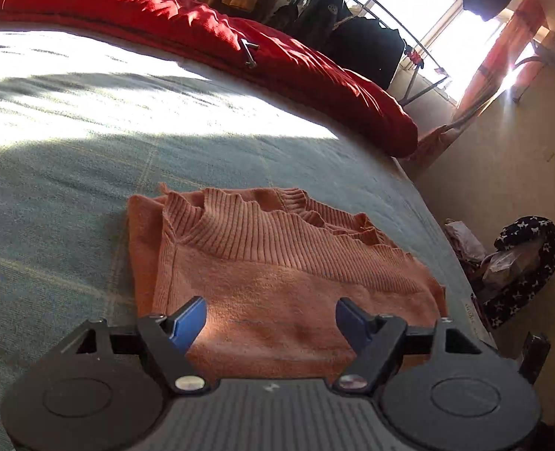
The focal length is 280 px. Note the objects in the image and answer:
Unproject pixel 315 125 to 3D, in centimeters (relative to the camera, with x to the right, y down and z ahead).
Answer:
(9.8, -25.7, 67.5)

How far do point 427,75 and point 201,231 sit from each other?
9.048 feet

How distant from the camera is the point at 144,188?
9.57 inches

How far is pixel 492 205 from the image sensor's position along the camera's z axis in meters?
1.410

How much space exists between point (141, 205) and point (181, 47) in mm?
581

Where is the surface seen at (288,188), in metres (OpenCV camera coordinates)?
(0.016, -0.052, 0.388)

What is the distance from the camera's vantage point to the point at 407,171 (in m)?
2.101

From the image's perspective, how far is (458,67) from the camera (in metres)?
1.760

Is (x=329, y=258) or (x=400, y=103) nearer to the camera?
(x=329, y=258)

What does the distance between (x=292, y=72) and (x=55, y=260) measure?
756 mm

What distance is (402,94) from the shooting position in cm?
229.7

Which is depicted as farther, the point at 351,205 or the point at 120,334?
the point at 351,205

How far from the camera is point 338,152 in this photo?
0.634 meters

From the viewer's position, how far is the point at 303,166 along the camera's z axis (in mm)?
482

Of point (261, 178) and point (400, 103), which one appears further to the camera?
point (400, 103)

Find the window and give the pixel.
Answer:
(460, 41)

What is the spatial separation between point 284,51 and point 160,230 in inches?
28.89

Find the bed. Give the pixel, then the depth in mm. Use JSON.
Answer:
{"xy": [89, 97], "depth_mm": 284}

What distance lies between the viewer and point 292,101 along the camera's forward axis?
2.421ft
